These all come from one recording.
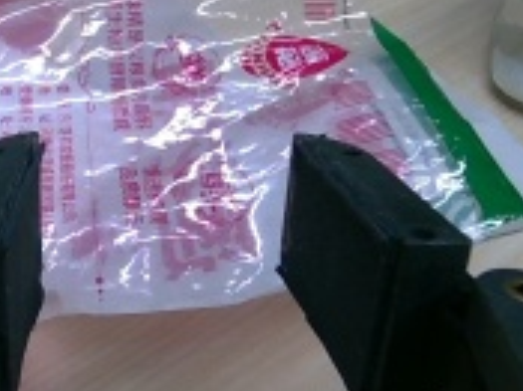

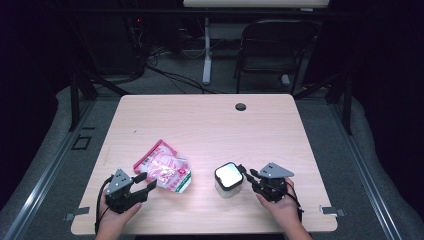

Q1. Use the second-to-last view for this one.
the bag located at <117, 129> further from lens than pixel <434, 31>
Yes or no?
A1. No.

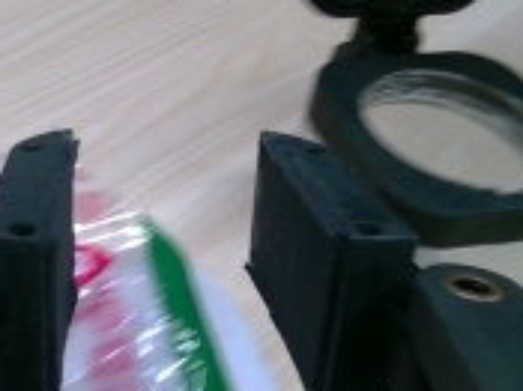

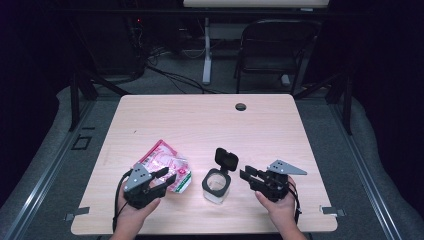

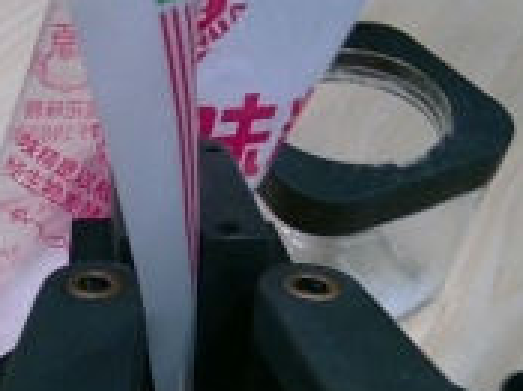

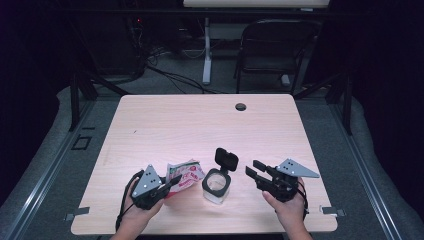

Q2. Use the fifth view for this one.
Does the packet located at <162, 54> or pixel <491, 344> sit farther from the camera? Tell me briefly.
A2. Pixel <491, 344>, I'd say.

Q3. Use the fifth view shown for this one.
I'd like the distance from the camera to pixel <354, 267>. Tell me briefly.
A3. 203 mm.

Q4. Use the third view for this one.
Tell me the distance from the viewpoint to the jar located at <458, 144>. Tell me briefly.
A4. Around 349 mm.

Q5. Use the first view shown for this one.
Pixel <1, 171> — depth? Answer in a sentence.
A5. The depth is 90 mm.

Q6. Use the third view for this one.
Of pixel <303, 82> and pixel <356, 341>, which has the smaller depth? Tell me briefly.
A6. Should be pixel <356, 341>.

